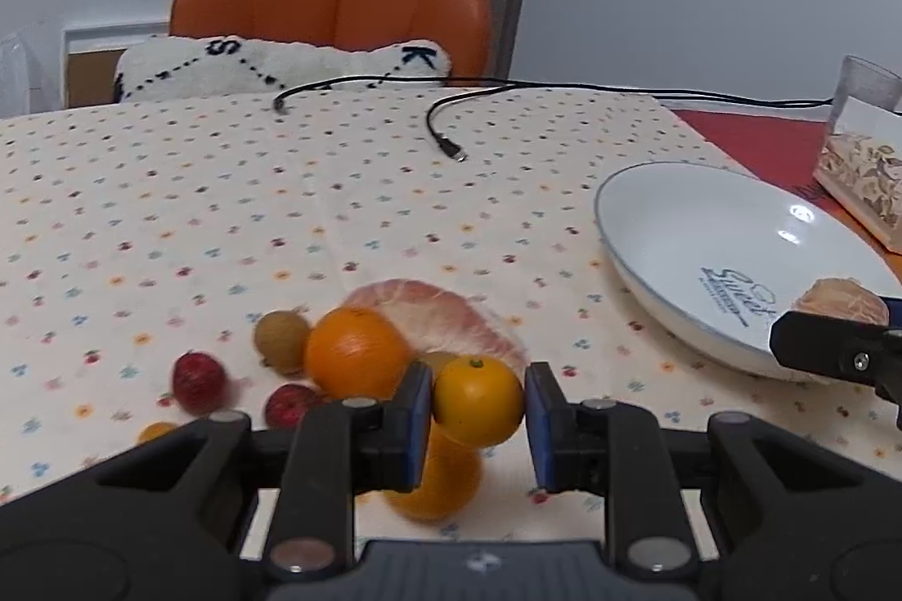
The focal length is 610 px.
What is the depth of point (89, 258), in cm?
28.1
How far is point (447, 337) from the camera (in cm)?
26.1
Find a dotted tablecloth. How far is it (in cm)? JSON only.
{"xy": [80, 210], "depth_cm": 31.6}
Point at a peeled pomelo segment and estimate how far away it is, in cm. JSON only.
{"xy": [444, 320], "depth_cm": 26.5}
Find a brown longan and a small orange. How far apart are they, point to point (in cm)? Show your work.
Brown longan: at (280, 338), depth ≈ 23.8 cm
Small orange: at (478, 398), depth ≈ 14.4 cm
Gap across the image ≈ 8.2 cm
Depth gap = 23.8 - 14.4 = 9.4 cm
Straight-line distance = sqrt(gap across the image^2 + depth gap^2) = sqrt(8.2^2 + 9.4^2) = 12.5 cm
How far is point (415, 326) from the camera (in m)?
0.263
